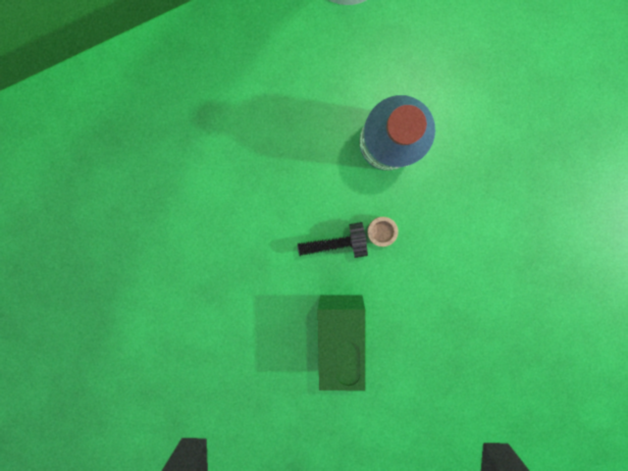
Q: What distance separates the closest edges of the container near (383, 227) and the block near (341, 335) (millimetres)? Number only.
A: 62
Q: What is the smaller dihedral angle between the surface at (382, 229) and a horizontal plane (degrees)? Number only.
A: 0
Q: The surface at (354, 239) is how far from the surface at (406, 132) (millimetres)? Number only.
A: 148
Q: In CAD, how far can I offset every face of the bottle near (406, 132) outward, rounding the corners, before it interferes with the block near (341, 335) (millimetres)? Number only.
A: 144
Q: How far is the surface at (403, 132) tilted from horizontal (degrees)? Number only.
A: 0
